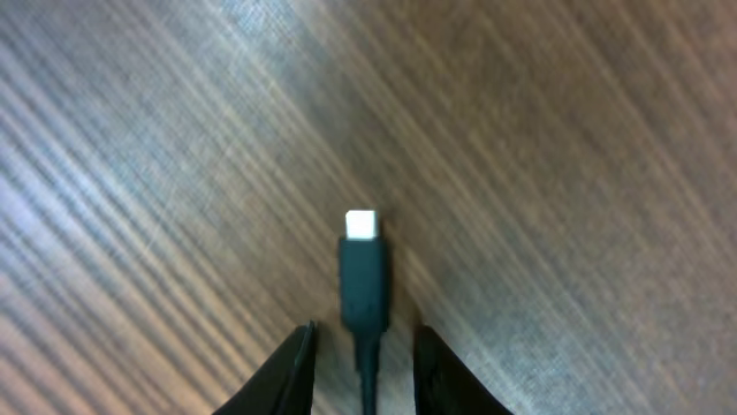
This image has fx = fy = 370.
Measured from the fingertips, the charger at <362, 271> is 0.02 metres away.
